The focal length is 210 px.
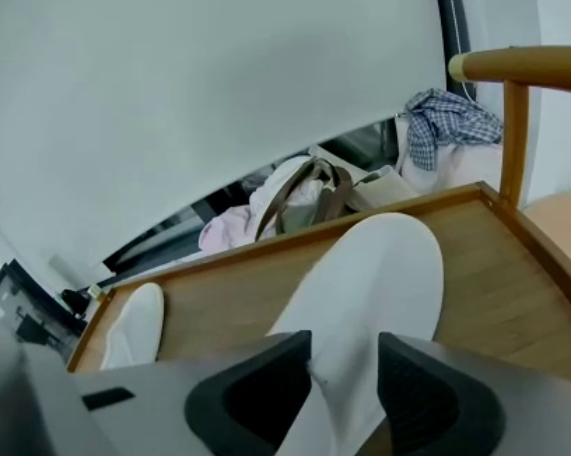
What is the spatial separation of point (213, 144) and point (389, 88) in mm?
509

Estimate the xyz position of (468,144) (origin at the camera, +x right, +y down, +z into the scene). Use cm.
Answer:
(31.8, -16.0, 27.4)

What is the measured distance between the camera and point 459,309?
9.5cm

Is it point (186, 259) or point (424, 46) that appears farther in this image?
point (186, 259)

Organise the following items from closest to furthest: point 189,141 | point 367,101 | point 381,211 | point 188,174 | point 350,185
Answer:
point 381,211 < point 350,185 < point 367,101 < point 189,141 < point 188,174

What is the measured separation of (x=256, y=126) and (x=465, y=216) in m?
0.551

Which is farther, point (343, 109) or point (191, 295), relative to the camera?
point (343, 109)

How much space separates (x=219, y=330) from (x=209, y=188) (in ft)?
1.889

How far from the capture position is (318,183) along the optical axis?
48.7 cm

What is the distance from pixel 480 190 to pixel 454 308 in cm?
12.8

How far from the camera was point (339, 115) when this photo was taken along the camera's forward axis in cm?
52.2

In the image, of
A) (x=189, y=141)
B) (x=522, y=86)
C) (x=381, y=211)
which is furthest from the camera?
(x=189, y=141)

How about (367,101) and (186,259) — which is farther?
(186,259)

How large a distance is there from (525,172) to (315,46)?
51.9 centimetres

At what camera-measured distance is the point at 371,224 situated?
0.462ft

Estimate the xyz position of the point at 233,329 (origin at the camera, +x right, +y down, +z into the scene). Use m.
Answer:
(-0.051, 0.090, 0.185)

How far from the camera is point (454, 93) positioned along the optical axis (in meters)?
0.404

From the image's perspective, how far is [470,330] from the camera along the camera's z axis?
0.082 meters

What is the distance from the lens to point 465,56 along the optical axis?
110 mm

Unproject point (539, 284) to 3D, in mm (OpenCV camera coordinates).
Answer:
(157, 37, 69)

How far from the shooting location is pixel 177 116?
55.5cm

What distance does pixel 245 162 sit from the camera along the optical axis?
2.075 ft
